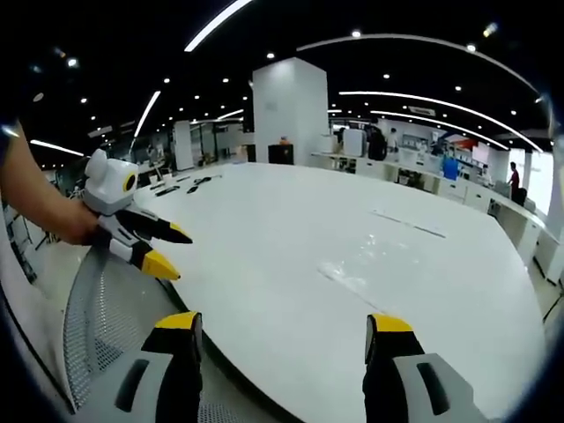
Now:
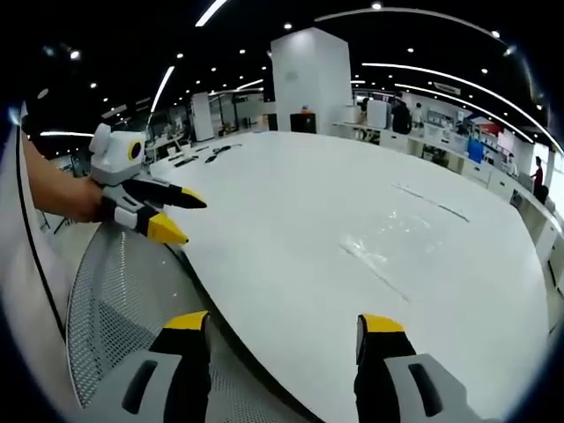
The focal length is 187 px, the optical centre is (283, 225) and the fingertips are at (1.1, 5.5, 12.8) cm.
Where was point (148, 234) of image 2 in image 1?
[143, 268]
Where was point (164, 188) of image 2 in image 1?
[153, 221]
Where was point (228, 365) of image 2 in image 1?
[217, 384]
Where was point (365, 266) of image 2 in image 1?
[346, 290]
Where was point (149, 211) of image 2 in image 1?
[144, 247]
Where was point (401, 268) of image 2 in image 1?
[382, 288]
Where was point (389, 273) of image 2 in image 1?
[370, 294]
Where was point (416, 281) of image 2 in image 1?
[397, 298]
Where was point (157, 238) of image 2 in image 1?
[151, 272]
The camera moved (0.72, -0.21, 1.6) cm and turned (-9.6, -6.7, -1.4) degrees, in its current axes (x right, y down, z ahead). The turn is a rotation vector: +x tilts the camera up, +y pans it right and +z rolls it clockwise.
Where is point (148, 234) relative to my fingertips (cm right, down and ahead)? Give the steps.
Same point in image 1: (143, 268)
Lens distortion: too large to triangulate
Estimated depth ≈ 15.6 cm
Right of the camera ≈ -13.9 cm
Down from the camera ≈ 0.9 cm
Offset = (right, down, depth) − fingertips = (-13.9, 0.9, 15.6) − (1.1, 5.5, 12.8) = (-15.0, -4.6, 2.8) cm
If I closed now, would that point be between the fingertips? no
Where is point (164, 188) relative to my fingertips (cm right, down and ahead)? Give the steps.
Same point in image 1: (153, 221)
Lens distortion: too large to triangulate
Estimated depth ≈ 24.5 cm
Right of the camera ≈ -18.6 cm
Down from the camera ≈ -5.9 cm
Offset = (right, down, depth) − fingertips = (-18.6, -5.9, 24.5) − (1.1, 5.5, 12.8) = (-19.7, -11.4, 11.7) cm
If I closed now, would that point be between the fingertips? no
